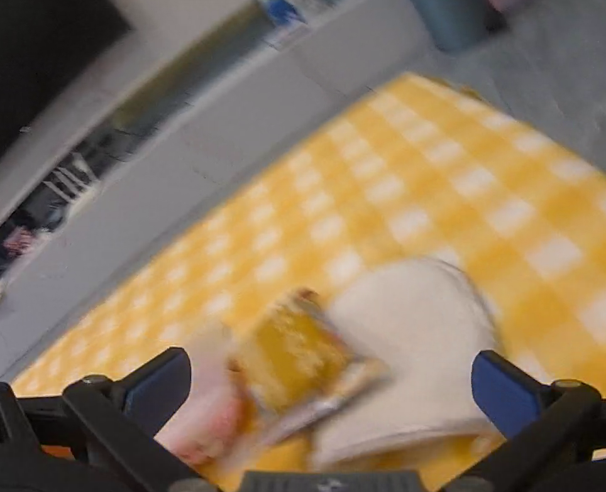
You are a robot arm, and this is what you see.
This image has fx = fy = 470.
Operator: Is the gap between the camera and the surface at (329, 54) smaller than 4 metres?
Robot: Yes
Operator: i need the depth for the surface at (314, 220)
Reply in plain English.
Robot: The surface at (314, 220) sits 0.4 metres from the camera.
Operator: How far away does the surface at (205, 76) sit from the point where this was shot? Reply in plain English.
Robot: The distance from the camera to the surface at (205, 76) is 1.8 metres.
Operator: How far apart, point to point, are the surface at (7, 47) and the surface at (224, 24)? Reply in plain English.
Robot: The Euclidean distance from the surface at (7, 47) to the surface at (224, 24) measures 0.9 metres.
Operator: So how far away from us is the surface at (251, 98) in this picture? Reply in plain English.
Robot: The estimated depth of the surface at (251, 98) from the camera is 1.6 metres.
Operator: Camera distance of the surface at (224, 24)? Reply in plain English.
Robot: From where the picture was taken, the surface at (224, 24) is about 1.7 metres away.
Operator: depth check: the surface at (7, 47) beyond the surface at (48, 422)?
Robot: Yes
